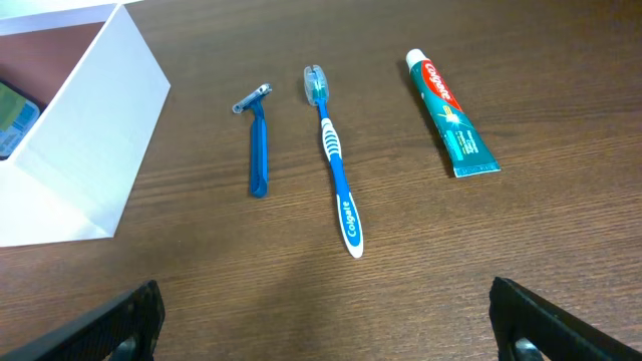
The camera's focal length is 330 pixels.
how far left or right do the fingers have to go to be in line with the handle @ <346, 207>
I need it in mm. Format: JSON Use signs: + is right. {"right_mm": 20}
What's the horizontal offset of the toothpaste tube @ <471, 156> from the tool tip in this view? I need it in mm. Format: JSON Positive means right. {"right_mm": 115}
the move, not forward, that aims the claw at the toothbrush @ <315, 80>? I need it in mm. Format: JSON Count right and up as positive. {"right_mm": -4, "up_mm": 29}
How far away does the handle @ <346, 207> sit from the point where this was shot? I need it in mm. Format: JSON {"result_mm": 235}
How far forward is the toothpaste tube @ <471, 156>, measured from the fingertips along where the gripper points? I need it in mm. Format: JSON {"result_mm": 158}
